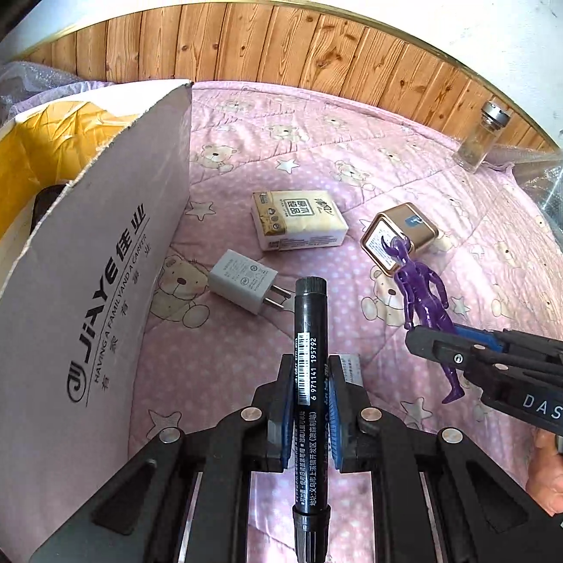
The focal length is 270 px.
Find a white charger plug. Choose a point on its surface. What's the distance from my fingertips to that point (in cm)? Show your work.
Where the fingertips would meet: pixel (309, 363), depth ≈ 13.1 cm
White charger plug: pixel (245, 288), depth ≈ 17.4 cm
Forward = object depth - fingertip depth = 17.4 - 13.1 = 4.3 cm
Right of the fingertips ≈ -4.3 cm
Down from the fingertips ≈ -3.8 cm
Distance = √(forward² + right² + down²) = √(4.3² + (-4.3)² + (-3.8)²) = 7.2 cm
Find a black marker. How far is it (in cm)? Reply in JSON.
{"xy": [309, 390], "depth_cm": 9.7}
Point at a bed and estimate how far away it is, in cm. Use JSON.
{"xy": [505, 269], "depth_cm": 31.2}
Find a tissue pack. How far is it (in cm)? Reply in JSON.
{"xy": [299, 219], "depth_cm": 21.1}
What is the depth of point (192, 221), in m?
0.216
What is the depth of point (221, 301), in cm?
18.5
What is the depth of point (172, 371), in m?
0.150
